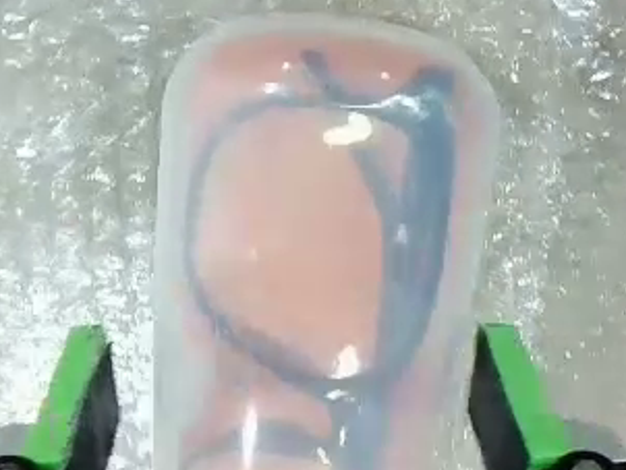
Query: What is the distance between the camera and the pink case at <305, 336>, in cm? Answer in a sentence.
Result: The pink case at <305, 336> has a depth from the camera of 15.3 cm.
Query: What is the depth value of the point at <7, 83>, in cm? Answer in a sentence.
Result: The point at <7, 83> appears at a camera distance of 14.8 cm.
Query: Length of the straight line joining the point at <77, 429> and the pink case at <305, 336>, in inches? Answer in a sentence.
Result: The 3D distance between the point at <77, 429> and the pink case at <305, 336> comes to 2.1 in.
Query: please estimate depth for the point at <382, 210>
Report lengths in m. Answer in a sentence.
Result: The range from the camera to the point at <382, 210> is 0.143 m.
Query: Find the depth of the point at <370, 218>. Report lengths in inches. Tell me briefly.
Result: The point at <370, 218> sits 5.7 in from the camera.
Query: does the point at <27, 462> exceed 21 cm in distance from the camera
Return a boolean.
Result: False
